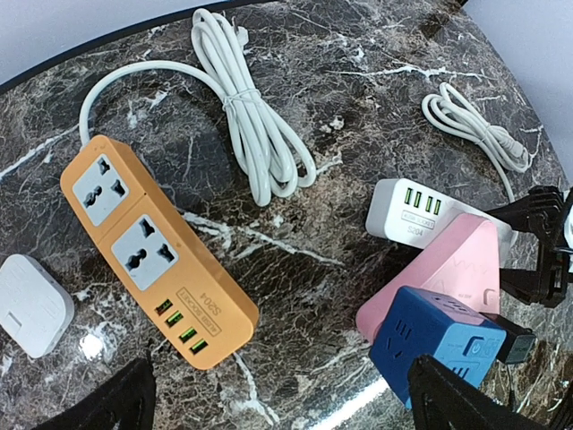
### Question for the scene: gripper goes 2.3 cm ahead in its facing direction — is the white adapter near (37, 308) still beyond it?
yes

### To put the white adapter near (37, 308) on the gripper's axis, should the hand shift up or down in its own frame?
down

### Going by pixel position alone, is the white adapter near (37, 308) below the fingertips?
no

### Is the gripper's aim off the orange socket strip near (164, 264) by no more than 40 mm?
no

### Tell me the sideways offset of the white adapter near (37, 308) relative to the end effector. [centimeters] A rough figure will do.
17 cm to the left

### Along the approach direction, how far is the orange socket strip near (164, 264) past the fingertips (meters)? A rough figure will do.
0.08 m

